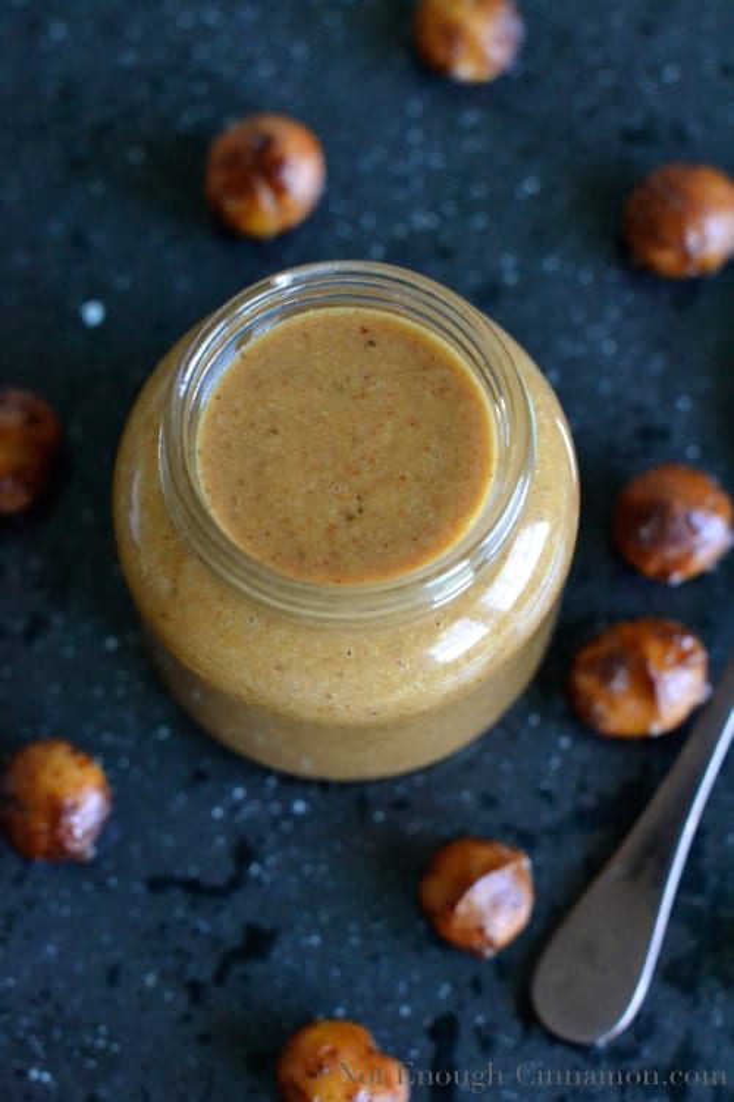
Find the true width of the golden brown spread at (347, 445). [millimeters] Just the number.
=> 46
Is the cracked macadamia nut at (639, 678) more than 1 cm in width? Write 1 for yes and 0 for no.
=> 1
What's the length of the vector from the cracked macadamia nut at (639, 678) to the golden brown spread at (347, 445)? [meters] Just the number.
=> 0.081
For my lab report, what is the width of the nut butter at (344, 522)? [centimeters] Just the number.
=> 7.2
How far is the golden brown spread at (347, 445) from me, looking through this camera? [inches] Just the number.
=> 15.3
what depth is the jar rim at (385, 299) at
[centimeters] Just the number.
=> 39.9
